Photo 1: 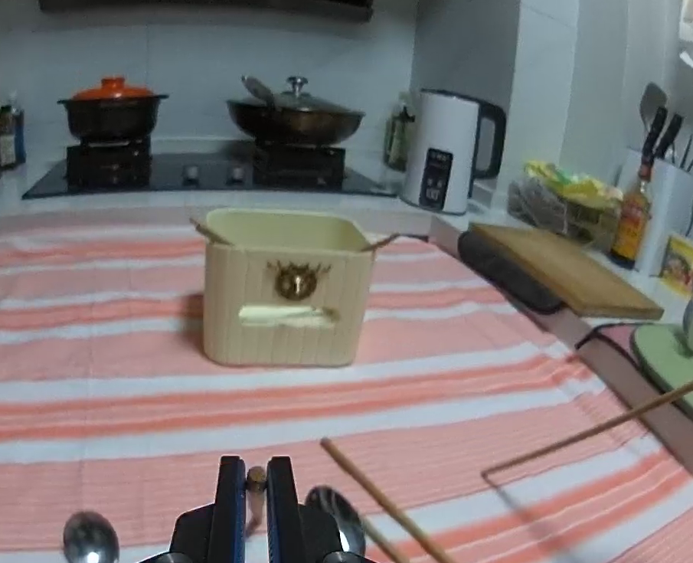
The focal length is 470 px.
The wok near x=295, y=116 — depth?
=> 935 millimetres
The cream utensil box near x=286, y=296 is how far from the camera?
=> 430 millimetres
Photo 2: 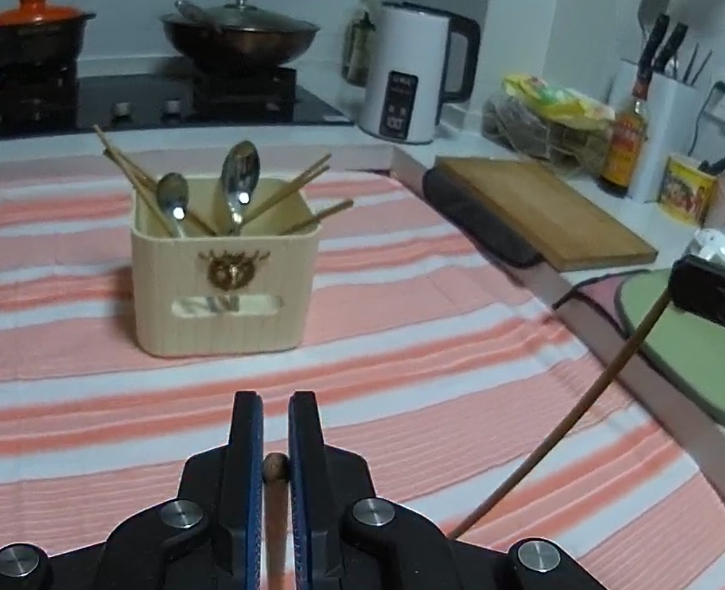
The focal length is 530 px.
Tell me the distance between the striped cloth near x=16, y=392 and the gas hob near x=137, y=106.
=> 682 millimetres
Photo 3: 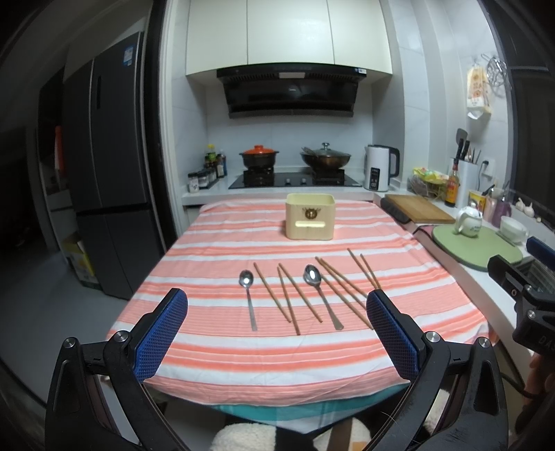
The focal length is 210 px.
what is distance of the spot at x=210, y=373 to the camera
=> 283 millimetres
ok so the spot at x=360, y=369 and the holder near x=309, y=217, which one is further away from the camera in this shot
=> The holder near x=309, y=217
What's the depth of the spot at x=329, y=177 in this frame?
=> 1252 millimetres
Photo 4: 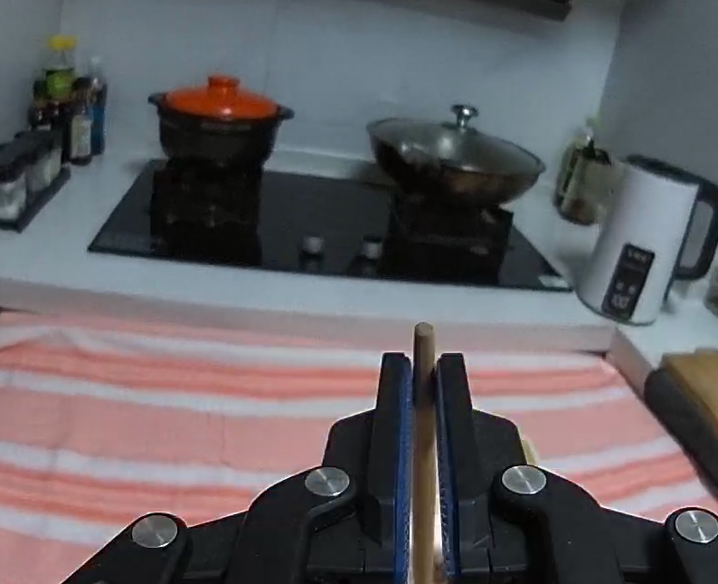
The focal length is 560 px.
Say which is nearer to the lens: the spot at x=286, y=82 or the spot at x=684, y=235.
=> The spot at x=684, y=235
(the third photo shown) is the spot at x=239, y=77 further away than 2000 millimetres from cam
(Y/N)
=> N
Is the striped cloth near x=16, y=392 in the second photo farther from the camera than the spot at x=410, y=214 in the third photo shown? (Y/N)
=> N
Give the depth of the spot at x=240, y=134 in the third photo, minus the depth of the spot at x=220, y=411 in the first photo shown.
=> 1087 millimetres
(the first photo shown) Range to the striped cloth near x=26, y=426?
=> 311 millimetres
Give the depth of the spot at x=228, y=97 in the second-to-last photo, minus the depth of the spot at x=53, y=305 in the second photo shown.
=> 724 millimetres
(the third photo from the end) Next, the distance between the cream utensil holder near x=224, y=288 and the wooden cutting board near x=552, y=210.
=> 495 millimetres
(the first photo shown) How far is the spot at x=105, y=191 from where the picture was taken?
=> 786 millimetres
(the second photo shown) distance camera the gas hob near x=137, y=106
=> 882 millimetres
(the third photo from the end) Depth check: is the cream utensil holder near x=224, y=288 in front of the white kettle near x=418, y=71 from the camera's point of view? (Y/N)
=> Y
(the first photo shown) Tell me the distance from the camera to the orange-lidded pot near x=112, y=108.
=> 844 millimetres
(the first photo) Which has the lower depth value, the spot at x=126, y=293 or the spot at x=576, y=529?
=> The spot at x=576, y=529
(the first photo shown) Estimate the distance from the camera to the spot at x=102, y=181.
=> 853 millimetres
